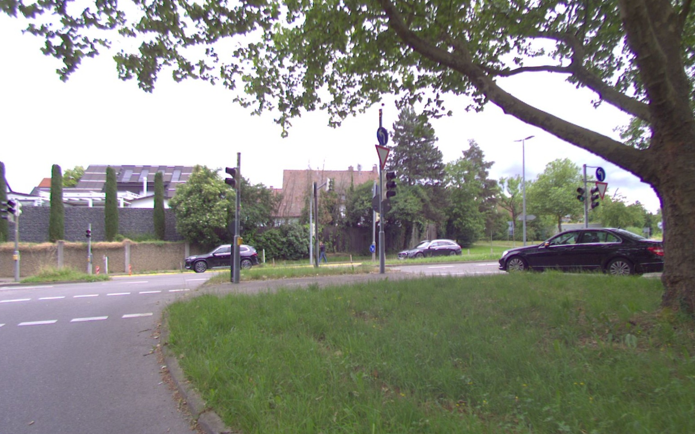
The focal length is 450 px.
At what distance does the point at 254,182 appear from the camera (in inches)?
1456

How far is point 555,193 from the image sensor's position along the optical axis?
212ft

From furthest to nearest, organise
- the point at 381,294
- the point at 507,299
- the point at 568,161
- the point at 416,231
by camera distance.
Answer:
the point at 568,161
the point at 416,231
the point at 381,294
the point at 507,299

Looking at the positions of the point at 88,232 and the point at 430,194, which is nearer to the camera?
the point at 88,232

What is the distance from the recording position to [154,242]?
34.1 m

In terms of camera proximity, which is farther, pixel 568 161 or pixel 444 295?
pixel 568 161

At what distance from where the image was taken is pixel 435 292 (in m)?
8.02

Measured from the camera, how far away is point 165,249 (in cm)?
3399

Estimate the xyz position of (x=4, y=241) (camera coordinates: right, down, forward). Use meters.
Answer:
(-23.98, 1.70, 31.91)

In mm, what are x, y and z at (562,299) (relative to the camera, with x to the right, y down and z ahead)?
(3363, 1257, 6868)

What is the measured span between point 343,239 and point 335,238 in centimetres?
103

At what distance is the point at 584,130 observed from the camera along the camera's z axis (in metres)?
6.07

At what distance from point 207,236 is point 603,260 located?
2852cm

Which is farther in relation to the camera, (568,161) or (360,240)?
(568,161)

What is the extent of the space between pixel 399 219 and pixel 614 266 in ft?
91.3

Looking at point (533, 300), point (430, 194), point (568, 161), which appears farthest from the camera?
point (568, 161)

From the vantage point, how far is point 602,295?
23.0 ft

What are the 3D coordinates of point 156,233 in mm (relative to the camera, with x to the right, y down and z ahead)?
(-14896, 1243, 35291)

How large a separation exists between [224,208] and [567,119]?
1188 inches

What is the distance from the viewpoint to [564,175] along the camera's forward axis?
66.3 m

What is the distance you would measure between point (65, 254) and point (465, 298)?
32.1 metres

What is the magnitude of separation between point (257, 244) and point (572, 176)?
166 ft

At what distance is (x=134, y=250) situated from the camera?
3312cm
